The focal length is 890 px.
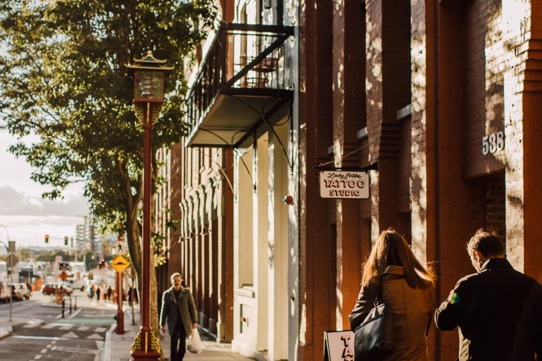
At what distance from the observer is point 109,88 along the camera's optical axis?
21.9 meters

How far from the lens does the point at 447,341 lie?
30.8 ft

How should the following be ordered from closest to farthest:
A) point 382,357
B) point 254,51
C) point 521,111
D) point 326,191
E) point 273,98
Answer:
point 382,357
point 521,111
point 326,191
point 273,98
point 254,51

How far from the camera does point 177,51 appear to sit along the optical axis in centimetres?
2263

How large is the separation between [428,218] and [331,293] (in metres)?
6.04

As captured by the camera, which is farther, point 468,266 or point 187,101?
point 187,101

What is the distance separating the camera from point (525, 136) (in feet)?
25.0

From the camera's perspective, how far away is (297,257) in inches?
627

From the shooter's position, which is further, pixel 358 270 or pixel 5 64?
pixel 5 64

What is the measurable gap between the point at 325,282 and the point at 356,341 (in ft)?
32.5

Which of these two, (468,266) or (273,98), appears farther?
(273,98)

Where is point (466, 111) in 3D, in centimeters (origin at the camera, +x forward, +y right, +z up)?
(955, 208, 73)

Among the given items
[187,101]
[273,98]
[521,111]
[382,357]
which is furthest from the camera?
[187,101]

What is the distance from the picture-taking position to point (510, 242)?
25.5ft

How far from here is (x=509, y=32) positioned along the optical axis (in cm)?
808

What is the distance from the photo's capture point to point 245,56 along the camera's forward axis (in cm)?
2005

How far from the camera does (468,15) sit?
9699mm

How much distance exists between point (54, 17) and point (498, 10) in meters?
15.9

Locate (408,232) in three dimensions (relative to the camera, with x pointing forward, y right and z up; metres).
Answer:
(11.90, 1.84, -0.70)

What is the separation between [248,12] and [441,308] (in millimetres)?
18621

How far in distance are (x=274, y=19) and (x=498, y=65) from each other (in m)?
11.4

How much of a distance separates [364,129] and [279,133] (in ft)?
20.5

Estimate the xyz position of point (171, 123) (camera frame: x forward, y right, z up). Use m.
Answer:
(23.15, -2.58, 1.47)
